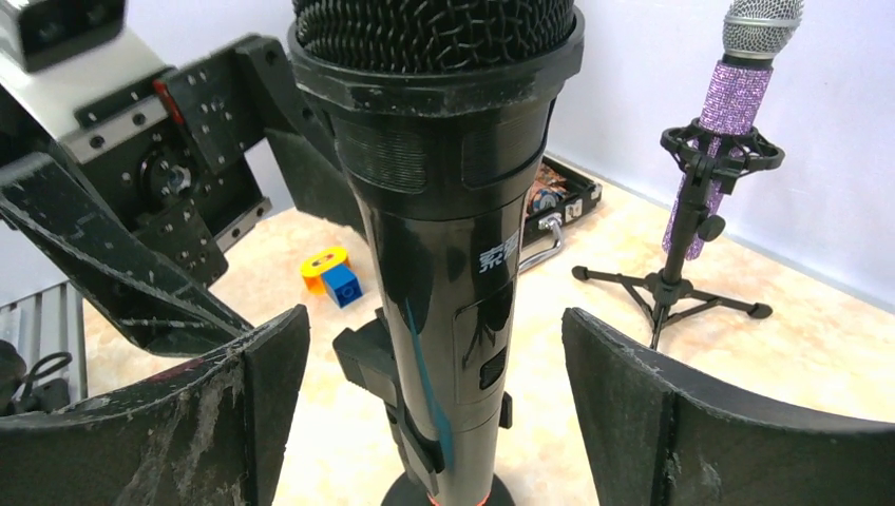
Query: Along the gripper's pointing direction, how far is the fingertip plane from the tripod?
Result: 8.7 inches.
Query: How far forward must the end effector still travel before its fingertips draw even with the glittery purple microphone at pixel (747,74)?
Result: 10.1 inches.
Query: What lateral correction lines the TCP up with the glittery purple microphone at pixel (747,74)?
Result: Right by 9.4 inches.
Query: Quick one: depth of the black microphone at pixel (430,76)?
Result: 2.9 inches.
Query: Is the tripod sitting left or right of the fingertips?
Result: Right.
